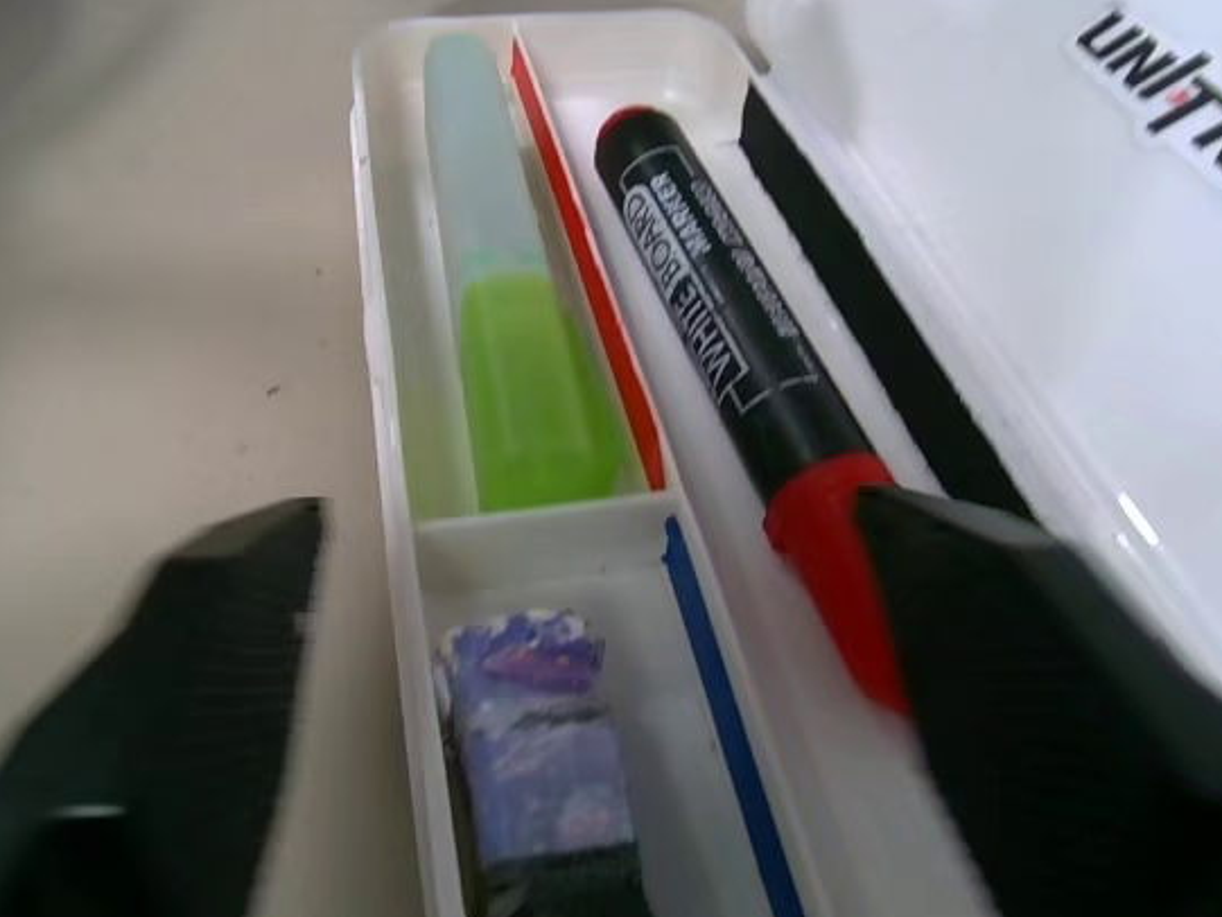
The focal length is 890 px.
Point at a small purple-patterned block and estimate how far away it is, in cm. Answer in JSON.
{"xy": [538, 796], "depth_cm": 9.7}
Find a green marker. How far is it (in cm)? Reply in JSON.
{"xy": [500, 344], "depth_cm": 14.4}
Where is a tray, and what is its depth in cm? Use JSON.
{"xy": [387, 355], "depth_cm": 14.7}
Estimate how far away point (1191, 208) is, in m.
0.121
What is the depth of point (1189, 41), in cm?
12.5
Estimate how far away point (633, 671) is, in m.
0.127
